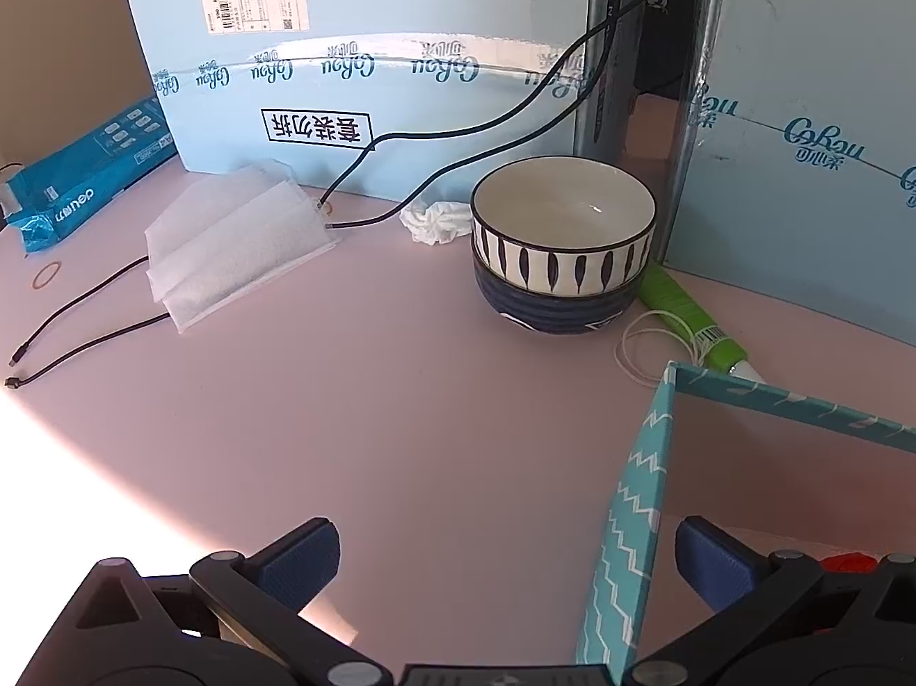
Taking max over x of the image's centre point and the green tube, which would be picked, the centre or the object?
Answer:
the object
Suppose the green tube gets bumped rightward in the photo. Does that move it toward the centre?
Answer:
no
